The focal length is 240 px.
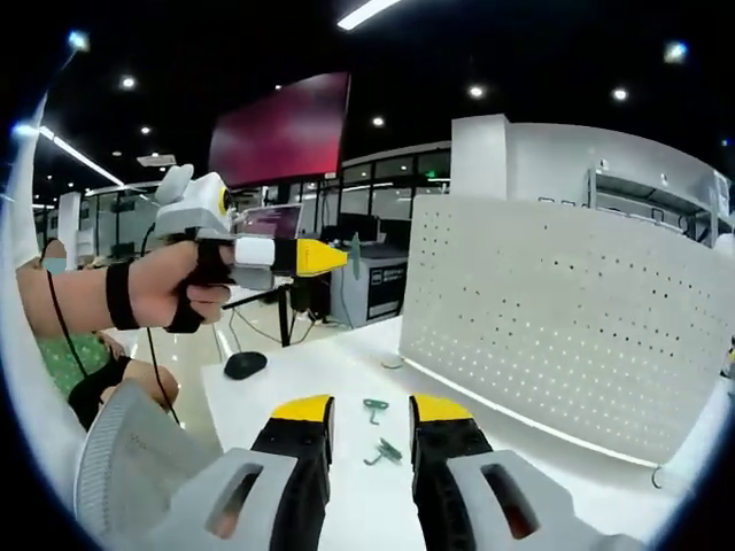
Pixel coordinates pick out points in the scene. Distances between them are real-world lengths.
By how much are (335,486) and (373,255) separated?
239.4 cm

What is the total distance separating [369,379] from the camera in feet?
1.534

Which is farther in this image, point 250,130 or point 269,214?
point 269,214

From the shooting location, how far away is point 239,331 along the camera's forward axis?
2.164m

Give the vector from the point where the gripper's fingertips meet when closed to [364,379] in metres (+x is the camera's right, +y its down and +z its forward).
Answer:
(-0.024, 0.140, 0.339)

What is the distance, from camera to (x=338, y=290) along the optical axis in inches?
104.30

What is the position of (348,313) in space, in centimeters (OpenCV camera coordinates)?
(-23.6, 32.5, 257.0)

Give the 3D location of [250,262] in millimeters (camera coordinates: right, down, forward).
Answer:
(-89, -16, 164)

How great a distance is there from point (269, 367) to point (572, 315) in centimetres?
56.8

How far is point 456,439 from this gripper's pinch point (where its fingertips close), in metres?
0.063

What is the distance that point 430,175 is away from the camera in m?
3.651

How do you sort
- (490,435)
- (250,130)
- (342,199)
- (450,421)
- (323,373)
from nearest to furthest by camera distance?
(450,421), (490,435), (323,373), (250,130), (342,199)

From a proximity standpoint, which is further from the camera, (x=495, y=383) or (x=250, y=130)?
(x=250, y=130)

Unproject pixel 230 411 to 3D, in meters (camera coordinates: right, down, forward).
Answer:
(-0.236, 0.215, 0.315)

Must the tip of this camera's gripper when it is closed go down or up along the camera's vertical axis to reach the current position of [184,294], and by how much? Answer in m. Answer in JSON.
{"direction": "up", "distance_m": 0.046}

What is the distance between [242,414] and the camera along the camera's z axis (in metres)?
0.317

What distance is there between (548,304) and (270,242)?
1.226 feet

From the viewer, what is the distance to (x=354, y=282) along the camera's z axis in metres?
2.462

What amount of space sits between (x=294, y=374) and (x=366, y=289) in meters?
1.911

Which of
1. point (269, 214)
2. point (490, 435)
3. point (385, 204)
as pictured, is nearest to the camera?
point (490, 435)

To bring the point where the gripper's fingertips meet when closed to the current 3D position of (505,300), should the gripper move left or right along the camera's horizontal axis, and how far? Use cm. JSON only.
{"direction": "right", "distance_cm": 21.0}

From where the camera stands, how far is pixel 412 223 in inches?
19.09

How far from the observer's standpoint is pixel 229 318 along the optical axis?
94.99 inches

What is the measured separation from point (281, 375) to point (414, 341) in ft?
0.956

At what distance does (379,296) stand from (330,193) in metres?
3.691

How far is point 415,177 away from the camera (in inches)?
152.70

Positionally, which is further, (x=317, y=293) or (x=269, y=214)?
(x=317, y=293)
